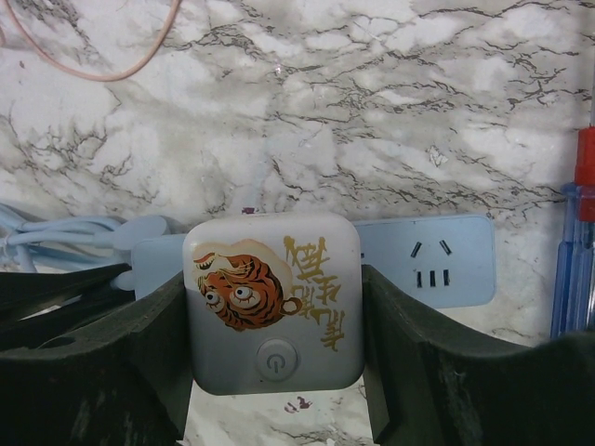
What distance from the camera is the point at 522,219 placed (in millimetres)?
185

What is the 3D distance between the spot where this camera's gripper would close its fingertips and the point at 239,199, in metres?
0.10

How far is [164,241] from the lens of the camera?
173 mm

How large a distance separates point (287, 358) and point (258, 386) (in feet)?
0.04

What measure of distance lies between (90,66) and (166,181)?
9.6 centimetres

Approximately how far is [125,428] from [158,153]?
202mm

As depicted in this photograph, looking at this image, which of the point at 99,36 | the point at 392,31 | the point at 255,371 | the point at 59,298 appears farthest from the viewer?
the point at 99,36

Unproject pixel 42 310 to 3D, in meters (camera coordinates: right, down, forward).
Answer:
(-0.116, 0.038, 0.162)

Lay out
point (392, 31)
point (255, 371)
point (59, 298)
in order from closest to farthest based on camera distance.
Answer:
point (255, 371)
point (59, 298)
point (392, 31)

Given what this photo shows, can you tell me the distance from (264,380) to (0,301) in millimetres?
111

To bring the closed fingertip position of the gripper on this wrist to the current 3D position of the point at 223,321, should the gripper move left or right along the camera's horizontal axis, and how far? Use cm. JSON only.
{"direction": "left", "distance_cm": 1.8}

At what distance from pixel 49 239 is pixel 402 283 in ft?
0.87

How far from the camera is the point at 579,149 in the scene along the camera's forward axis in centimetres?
16.2

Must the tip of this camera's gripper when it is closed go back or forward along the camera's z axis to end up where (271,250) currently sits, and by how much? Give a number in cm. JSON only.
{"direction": "back", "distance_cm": 3.7}

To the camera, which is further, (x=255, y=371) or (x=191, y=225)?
(x=191, y=225)

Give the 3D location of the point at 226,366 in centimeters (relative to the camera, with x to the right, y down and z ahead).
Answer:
(-2.3, 4.4, 11.2)

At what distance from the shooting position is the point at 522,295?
19.3 cm

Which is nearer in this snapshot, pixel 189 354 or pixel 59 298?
pixel 189 354

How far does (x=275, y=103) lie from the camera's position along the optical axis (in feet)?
0.70

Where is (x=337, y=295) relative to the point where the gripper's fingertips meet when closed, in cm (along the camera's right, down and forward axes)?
(1.7, 0.2, -3.7)

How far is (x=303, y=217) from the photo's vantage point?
0.11 meters

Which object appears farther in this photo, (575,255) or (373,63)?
(373,63)

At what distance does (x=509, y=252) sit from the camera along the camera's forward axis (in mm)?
190

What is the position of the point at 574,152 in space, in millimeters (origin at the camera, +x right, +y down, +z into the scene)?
(131, -35, 172)

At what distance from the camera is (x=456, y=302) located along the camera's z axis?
0.559ft

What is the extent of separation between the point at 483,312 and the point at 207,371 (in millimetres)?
157

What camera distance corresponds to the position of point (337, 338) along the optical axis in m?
0.11
